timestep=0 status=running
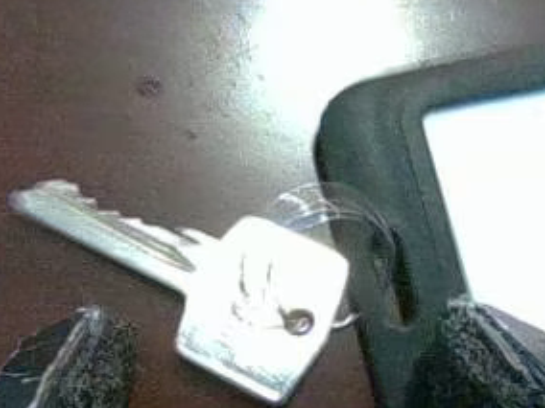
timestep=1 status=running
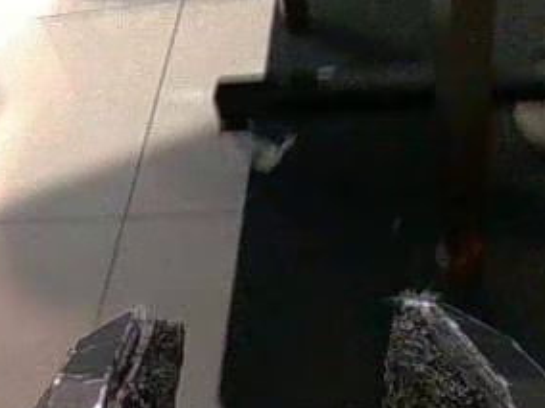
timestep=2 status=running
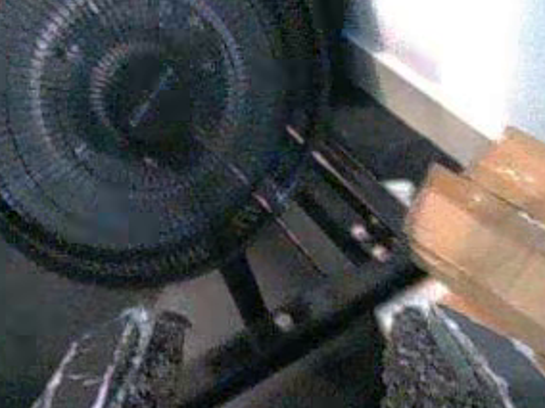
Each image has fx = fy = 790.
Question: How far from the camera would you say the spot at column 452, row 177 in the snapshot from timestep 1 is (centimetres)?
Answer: approximately 88.1 centimeters

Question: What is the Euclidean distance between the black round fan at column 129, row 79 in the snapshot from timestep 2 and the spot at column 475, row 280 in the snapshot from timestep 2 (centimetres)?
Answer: approximately 38.4 centimeters

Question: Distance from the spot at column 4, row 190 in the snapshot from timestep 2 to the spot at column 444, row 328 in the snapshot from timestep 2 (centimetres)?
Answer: approximately 57.5 centimeters

